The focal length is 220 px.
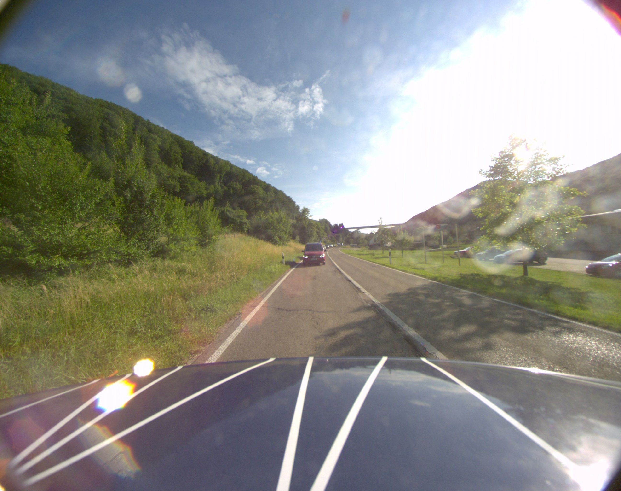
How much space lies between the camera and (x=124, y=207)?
358 inches

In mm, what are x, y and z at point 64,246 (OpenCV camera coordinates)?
(-6527, -36, 5766)

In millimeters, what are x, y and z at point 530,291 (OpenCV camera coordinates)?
(7985, 1602, 7975)

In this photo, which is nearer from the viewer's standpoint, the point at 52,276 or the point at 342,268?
the point at 52,276

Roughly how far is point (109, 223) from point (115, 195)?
135 centimetres

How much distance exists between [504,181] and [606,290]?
246 inches

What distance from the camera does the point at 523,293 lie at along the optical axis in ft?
25.4

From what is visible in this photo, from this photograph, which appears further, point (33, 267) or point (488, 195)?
point (488, 195)

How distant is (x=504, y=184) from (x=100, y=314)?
1713 centimetres

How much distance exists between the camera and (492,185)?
12370mm

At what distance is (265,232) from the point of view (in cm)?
3415

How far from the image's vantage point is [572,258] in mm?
25397

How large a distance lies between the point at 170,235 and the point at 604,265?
25.6m

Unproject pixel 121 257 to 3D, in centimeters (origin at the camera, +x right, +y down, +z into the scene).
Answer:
(-666, 34, 764)

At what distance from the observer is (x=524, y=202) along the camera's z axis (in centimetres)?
1162

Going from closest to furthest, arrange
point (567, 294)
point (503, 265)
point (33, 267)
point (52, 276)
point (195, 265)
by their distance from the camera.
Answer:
point (33, 267) < point (52, 276) < point (567, 294) < point (195, 265) < point (503, 265)

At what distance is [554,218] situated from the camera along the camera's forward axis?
38.0ft

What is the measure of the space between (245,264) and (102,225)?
19.9 ft

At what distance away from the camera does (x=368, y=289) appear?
7816mm

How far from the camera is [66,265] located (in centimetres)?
624

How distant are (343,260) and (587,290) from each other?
15.7m

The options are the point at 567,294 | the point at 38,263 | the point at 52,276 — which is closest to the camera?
the point at 38,263

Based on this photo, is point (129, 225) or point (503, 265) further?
point (503, 265)
